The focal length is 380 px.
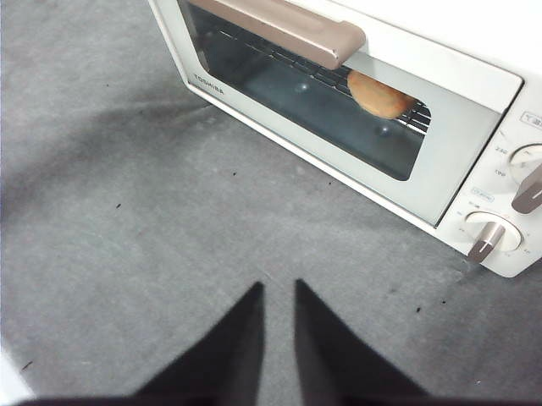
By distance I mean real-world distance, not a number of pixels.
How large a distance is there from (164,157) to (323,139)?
0.186 meters

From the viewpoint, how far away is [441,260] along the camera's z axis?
0.332 meters

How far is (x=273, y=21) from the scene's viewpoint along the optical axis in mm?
214

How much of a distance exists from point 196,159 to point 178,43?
4.57 inches

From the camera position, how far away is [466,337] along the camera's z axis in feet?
0.989

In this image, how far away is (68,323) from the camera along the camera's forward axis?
0.340 metres

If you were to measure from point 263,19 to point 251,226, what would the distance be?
0.197 m

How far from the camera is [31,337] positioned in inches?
13.27

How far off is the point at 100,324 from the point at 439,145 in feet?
1.014

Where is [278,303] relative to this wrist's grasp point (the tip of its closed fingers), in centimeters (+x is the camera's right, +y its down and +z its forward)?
(-0.1, 5.8, 20.6)

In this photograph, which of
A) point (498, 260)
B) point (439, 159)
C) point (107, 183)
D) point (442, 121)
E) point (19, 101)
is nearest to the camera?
point (442, 121)

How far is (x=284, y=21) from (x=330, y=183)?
19.3cm

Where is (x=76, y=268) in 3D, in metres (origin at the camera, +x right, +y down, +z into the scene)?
(-0.191, 0.063, 0.364)

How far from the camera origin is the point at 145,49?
50.3 centimetres

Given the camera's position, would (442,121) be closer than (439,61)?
No

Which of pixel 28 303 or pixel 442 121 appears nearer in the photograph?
pixel 442 121

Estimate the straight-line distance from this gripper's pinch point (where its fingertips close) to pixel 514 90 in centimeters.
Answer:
14.1

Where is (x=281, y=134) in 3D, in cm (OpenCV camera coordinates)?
(0.4, -6.6, 36.9)

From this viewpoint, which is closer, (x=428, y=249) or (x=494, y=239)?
(x=494, y=239)

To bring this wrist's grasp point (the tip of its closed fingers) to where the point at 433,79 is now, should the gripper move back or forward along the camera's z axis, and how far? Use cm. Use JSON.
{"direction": "forward", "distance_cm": 7.4}

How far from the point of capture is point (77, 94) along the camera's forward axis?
0.476m

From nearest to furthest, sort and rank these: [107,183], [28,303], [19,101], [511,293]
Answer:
[511,293] < [28,303] < [107,183] < [19,101]

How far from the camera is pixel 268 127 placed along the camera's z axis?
377 millimetres

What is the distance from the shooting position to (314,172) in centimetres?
38.8

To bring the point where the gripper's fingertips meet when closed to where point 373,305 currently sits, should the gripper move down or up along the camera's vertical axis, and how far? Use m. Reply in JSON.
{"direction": "down", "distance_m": 0.057}

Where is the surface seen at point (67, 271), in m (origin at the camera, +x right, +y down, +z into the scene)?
(-0.199, 0.067, 0.364)

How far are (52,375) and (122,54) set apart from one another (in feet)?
1.265
